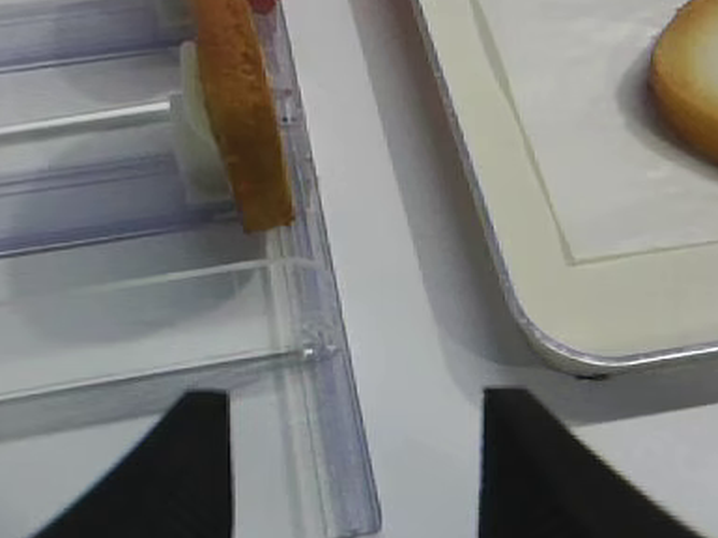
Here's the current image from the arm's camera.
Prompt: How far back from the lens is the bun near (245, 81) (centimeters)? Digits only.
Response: 28.4

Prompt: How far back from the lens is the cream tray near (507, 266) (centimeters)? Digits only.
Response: 34.4

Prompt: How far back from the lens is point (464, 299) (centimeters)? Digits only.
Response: 36.1

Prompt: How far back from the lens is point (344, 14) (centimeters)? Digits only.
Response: 44.6

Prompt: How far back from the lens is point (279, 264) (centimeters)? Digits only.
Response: 36.6

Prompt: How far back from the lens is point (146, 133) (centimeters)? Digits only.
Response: 40.8

